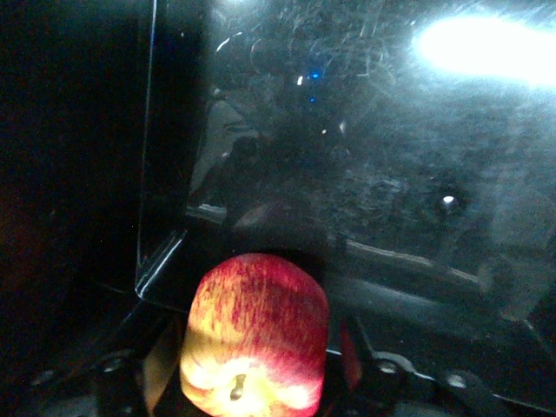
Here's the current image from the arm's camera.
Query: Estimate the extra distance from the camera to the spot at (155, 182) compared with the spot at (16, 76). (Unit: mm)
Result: around 79 mm
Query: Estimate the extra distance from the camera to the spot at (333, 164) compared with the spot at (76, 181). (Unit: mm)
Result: around 28 mm
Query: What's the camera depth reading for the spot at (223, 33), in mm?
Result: around 141 mm
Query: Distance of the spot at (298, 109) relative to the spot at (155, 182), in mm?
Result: around 82 mm
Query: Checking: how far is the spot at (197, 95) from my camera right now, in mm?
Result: around 153 mm
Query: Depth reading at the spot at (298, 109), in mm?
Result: around 150 mm
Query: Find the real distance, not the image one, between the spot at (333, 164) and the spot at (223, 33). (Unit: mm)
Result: around 74 mm
